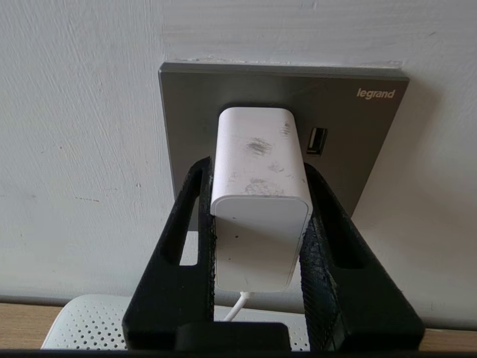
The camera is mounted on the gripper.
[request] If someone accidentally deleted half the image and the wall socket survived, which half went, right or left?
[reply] left
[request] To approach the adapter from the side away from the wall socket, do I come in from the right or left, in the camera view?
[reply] left
